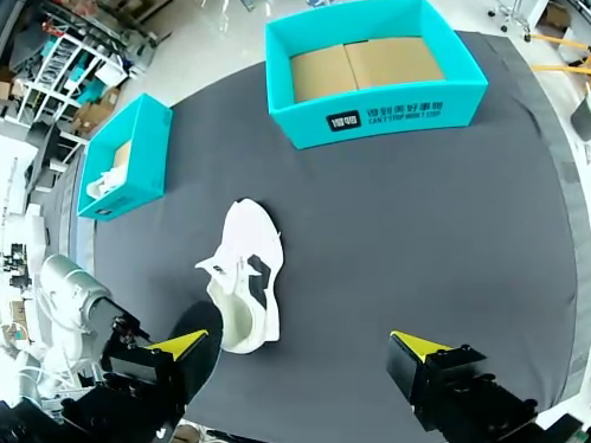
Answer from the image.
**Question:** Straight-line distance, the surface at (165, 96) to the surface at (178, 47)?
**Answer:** 859mm

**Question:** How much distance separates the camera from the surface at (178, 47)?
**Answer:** 2202mm

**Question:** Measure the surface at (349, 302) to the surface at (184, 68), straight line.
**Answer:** 2672mm

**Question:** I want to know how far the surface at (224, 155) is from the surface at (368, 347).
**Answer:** 522mm

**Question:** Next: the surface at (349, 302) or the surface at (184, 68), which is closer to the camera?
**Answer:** the surface at (349, 302)

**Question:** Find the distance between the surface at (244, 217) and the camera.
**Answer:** 459mm

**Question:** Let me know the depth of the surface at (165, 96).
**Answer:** 2025mm

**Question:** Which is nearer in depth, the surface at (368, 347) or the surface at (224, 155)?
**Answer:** the surface at (368, 347)

